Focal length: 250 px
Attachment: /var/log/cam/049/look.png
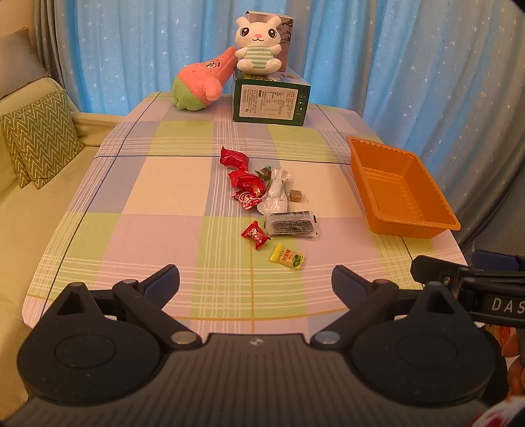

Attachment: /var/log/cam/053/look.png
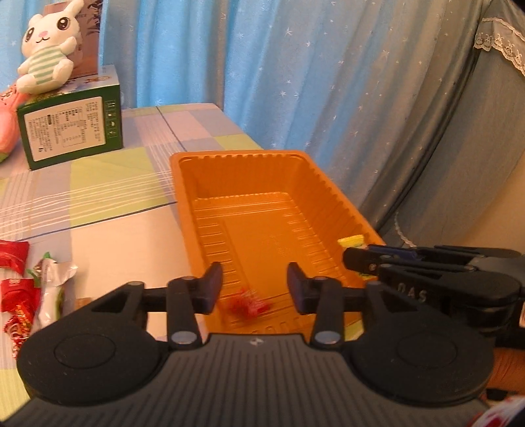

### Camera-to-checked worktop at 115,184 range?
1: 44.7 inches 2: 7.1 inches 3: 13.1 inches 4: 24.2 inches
3: 13.1 inches

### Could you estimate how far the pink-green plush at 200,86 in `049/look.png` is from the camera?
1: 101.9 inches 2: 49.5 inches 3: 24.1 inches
3: 24.1 inches

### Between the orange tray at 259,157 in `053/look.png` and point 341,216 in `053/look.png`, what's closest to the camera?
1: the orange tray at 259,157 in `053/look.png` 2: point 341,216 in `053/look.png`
2: point 341,216 in `053/look.png`

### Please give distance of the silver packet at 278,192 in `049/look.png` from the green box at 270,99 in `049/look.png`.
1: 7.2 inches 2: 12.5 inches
2: 12.5 inches

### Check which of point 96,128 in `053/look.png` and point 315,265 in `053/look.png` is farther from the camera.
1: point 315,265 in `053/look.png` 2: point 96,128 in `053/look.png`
2: point 96,128 in `053/look.png`

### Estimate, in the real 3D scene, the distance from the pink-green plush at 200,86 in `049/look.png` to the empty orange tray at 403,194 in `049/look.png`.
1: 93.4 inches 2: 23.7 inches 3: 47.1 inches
2: 23.7 inches

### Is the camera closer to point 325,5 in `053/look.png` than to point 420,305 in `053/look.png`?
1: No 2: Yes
1: No

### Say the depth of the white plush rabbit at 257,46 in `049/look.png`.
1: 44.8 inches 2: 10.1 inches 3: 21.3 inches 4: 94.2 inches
3: 21.3 inches

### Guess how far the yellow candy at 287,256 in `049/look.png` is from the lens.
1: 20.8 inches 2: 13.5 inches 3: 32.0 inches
2: 13.5 inches

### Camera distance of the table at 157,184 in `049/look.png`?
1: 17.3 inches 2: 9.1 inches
1: 17.3 inches

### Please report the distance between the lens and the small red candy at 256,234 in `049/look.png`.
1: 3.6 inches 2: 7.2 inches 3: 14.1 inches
3: 14.1 inches

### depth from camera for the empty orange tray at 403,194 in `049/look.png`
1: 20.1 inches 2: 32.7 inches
1: 20.1 inches

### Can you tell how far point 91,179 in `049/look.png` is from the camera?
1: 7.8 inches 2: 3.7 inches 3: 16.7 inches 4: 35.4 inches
3: 16.7 inches

